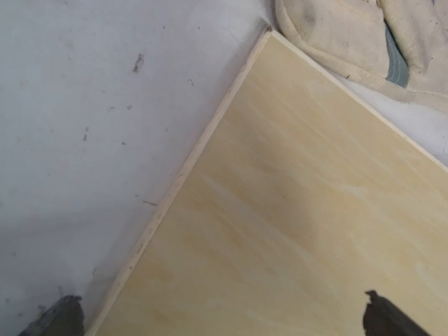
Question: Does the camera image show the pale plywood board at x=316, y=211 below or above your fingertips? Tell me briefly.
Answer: The pale plywood board at x=316, y=211 appears above the fingertips in the camera image.

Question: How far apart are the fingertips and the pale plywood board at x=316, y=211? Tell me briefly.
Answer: Right now, the pale plywood board at x=316, y=211 is 0.057m from the gripper tips.

